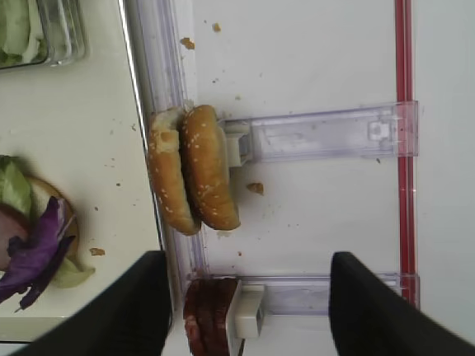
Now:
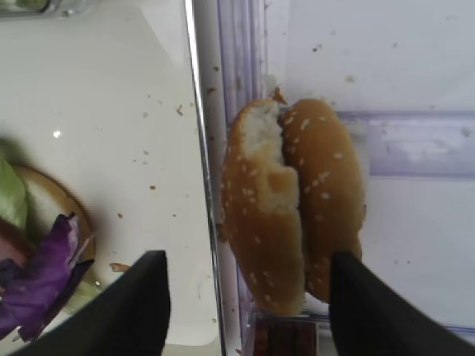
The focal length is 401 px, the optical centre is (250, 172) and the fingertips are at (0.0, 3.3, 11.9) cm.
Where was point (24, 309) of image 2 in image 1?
[24, 271]
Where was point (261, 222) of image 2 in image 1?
[158, 159]
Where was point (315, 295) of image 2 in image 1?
[207, 222]
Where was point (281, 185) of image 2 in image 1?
[168, 138]
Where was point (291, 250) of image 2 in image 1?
[174, 173]
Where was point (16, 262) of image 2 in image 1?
[21, 238]
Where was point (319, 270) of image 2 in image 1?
[201, 195]
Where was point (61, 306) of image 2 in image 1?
[51, 277]
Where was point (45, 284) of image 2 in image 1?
[40, 251]
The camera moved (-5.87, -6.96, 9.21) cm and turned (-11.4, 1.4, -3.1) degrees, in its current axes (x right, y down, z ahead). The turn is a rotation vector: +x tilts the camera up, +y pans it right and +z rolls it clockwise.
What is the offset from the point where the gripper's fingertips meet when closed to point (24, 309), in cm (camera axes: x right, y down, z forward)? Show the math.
Match in image 1: (24, 271)
Lens distortion: small
Without the rotation = (24, 271) rotated by (11.4, -1.4, 3.1) degrees = (14, 178)
Disparity in y = 178 - 309 = -131 px
Pixels from centre = 178 - 172 = 6 px
Depth = (focal length * move down - pixels from centre * move ahead) / disparity = (401 * (-6.96) - 6 * 9.21) / (-131) = (-2790.96 - 55.26) / (-131) = -2846.22 / (-131) = 21.7 cm
Right of the camera ~ -12.0 cm
Down from the camera ~ 7.4 cm
From the fingertips = (right, down, depth) - fingertips = (-12.0, 7.4, 21.7) - (0.0, 3.3, 11.9) = (-12.0, 4.1, 9.8) cm
Between the fingers? no
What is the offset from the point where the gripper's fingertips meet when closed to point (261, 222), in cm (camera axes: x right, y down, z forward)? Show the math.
Match in image 1: (158, 159)
Lens distortion: small
Without the rotation = (158, 159) rotated by (11.4, -1.4, 3.1) degrees = (148, 72)
Disparity in y = 72 - 222 = -150 px
Pixels from centre = 72 - 172 = -100 px
Depth = (focal length * move down - pixels from centre * move ahead) / disparity = (401 * (-6.96) - (-100) * 9.21) / (-150) = (-2790.96 - (-921)) / (-150) = -1869.96 / (-150) = 12.5 cm
Right of the camera = (x - centre x) * depth / focal length = (261 - 250) * 12.5 / 401 = 0.3 cm
Down from the camera = (y - centre y) * depth / focal length = (222 - 172) * 12.5 / 401 = 1.6 cm
From the fingertips = (right, down, depth) - fingertips = (0.3, 1.6, 12.5) - (0.0, 3.3, 11.9) = (0.3, -1.7, 0.6) cm
Between the fingers? maybe
